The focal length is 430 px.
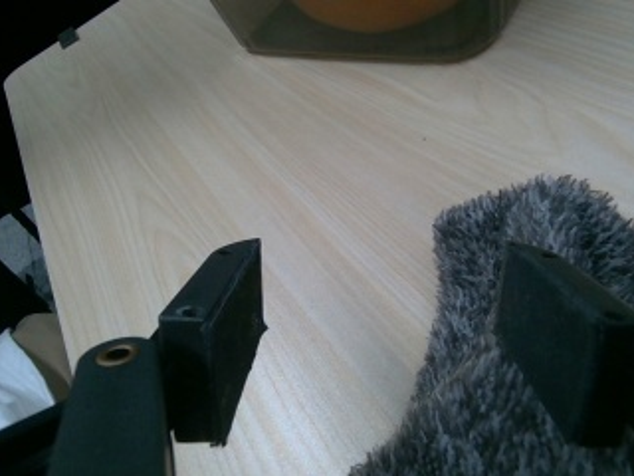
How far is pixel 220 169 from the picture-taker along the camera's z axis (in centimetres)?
26.0

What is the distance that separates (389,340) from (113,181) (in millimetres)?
225

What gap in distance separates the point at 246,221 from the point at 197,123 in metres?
0.110

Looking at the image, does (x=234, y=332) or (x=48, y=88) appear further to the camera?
(x=48, y=88)

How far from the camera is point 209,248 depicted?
225mm

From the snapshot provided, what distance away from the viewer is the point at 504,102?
0.209m

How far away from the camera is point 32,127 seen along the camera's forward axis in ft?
1.301

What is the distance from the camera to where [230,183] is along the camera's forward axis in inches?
9.80

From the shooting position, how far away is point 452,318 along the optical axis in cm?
14.4

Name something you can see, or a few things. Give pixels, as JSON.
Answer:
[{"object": "box wall something orange", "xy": [365, 10]}, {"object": "cloth", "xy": [553, 246]}]

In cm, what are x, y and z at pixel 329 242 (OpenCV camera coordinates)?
(0.6, 0.2, 19.8)

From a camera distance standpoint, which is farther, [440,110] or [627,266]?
[440,110]

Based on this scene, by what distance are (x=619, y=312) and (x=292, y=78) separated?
262 mm

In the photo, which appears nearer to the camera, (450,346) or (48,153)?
(450,346)

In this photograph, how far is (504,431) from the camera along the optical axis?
9.2cm

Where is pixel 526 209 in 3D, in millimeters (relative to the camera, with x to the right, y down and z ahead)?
(66, -9, 133)

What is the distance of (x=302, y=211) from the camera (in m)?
0.216

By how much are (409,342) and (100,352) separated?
11.6cm
